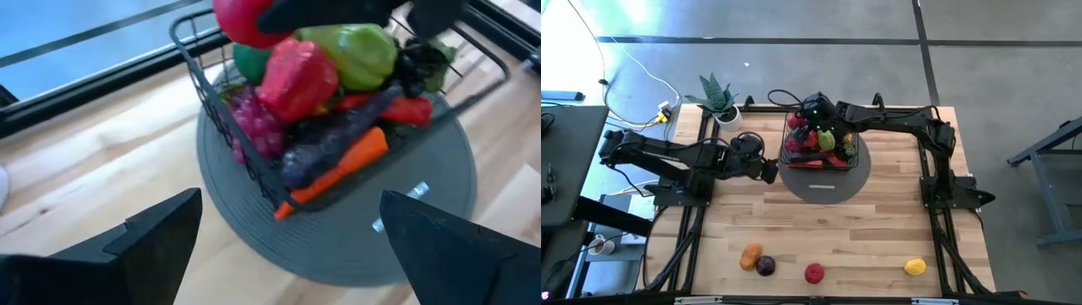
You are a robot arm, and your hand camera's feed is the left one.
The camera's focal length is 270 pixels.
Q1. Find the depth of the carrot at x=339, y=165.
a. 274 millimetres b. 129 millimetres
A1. a. 274 millimetres

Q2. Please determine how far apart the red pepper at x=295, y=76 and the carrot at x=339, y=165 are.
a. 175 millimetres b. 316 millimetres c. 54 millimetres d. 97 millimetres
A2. d. 97 millimetres

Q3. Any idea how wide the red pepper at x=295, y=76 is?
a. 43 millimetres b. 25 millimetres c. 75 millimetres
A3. c. 75 millimetres

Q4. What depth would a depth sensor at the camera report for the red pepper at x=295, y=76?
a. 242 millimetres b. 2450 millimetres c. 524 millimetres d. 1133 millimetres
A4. a. 242 millimetres

